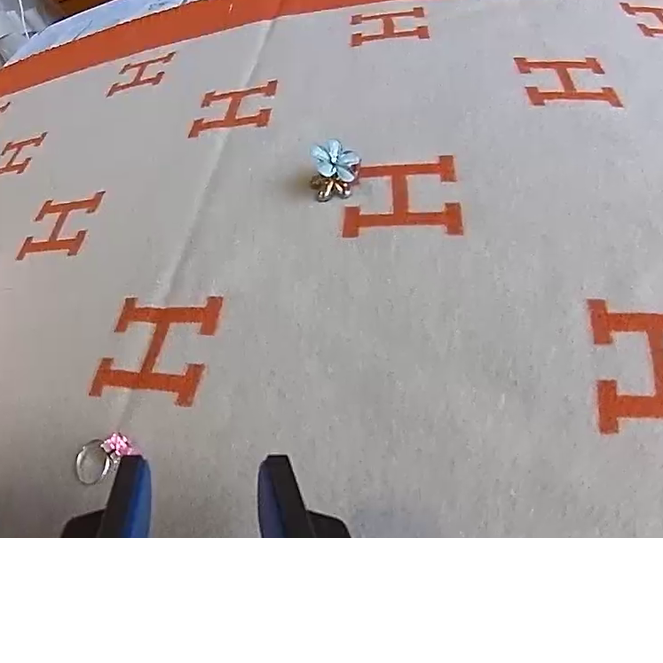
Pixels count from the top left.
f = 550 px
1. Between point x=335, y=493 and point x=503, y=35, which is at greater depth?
In this photo, of point x=335, y=493 and point x=503, y=35, the more distant one is point x=503, y=35.
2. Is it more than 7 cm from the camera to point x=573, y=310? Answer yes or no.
Yes.
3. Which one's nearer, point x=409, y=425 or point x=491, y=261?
Depth-wise, of point x=409, y=425 and point x=491, y=261, the nearer is point x=409, y=425.
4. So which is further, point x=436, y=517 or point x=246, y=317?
Of point x=436, y=517 and point x=246, y=317, the more remote from the camera is point x=246, y=317.
